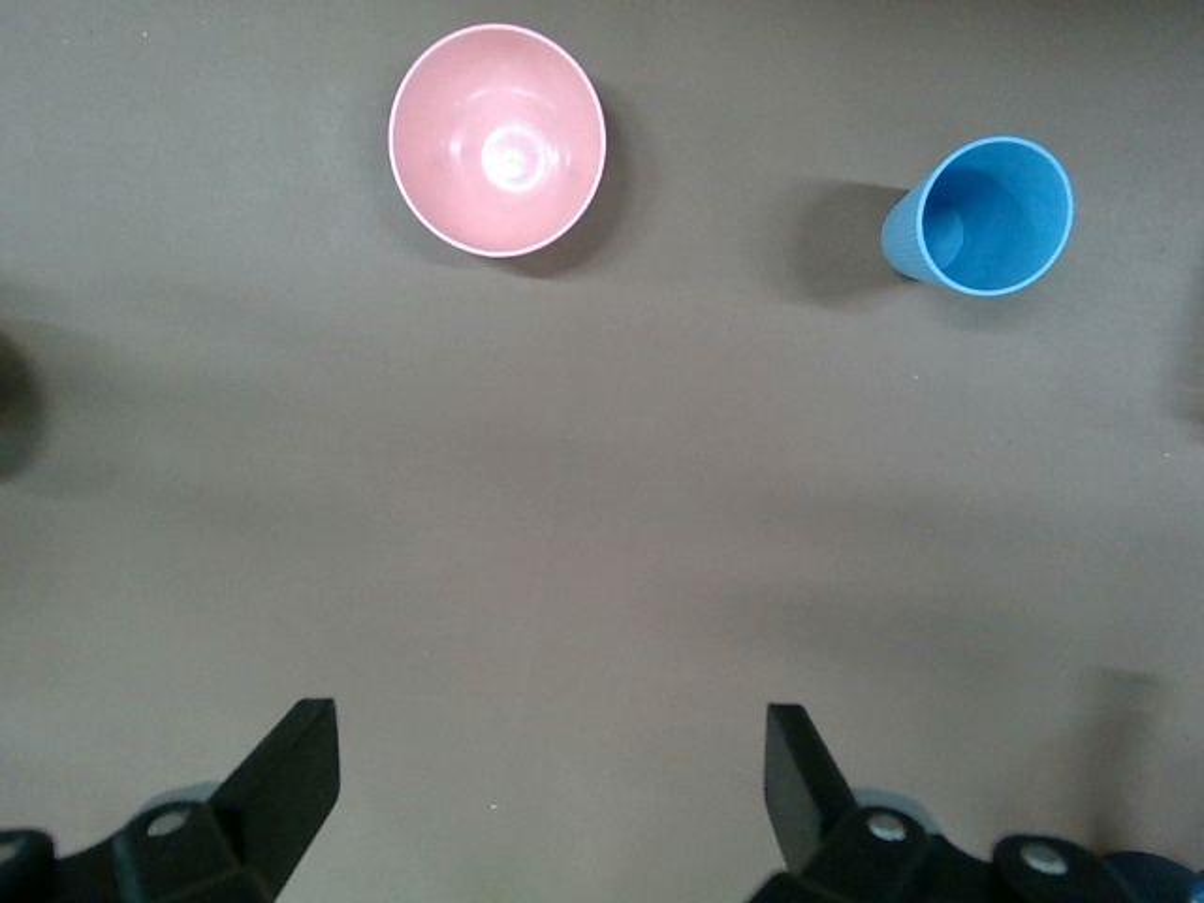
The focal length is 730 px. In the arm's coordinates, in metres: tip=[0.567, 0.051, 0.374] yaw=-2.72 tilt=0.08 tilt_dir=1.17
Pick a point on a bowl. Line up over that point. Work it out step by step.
Bowl: pixel (495, 123)
Where the gripper would land: (618, 447)
Gap right in the image ≈ -0.080 m
Gap up in the image ≈ 0.222 m
Image right, in the arm's axes = (cos(yaw), sin(yaw)) = (cos(-2.72), sin(-2.72)) = (-0.912, -0.409)
Image up, in the arm's axes = (-sin(yaw), cos(yaw)) = (0.409, -0.912)
Move = gap right × image right + gap up × image up = -0.080 × (-0.912, -0.409) + 0.222 × (0.409, -0.912) = (0.164, -0.170) m
New position = tip + move = (0.567, 0.051) + (0.164, -0.170) = (0.731, -0.119) m
Length of the move = √(0.164² + (-0.170)²) = 0.236 m
Lined up before the move (within 0.02 m)? 0.236 ≥ 0.02, so no
